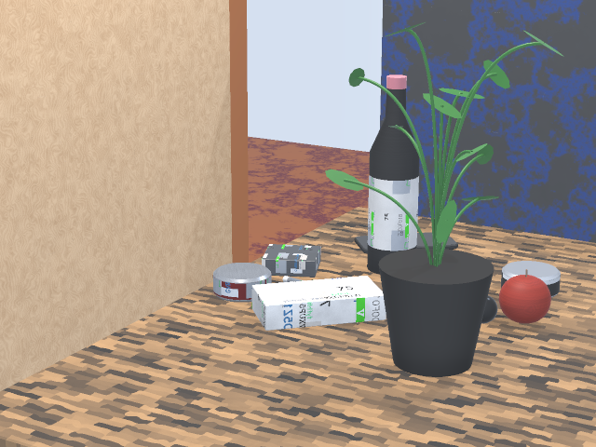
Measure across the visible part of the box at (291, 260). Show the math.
Real size: about 8.8 cm
Opposite edges: (262, 259), (319, 262)
Size in the image = sqrt((319 - 262)^2 + (262 - 259)^2) = 57 px
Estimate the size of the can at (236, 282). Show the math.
Real size: about 8.2 cm
Opposite edges: (213, 282), (270, 282)
Size in the image = 270 - 213 = 57 px
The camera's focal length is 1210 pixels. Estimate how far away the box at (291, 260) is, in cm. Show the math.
Distance = focal length * real size / size in the image = 1210 * 8.8 / 57 = 186.8 cm
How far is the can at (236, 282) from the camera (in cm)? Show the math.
Distance = focal length * real size / size in the image = 1210 * 8.2 / 57 = 174.1 cm
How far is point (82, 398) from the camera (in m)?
1.42
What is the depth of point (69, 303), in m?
1.98
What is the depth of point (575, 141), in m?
2.10
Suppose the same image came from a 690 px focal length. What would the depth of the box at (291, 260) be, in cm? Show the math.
Distance = focal length * real size / size in the image = 690 * 8.8 / 57 = 106.5 cm
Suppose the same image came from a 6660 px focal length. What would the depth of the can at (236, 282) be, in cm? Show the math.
Distance = focal length * real size / size in the image = 6660 * 8.2 / 57 = 958.1 cm
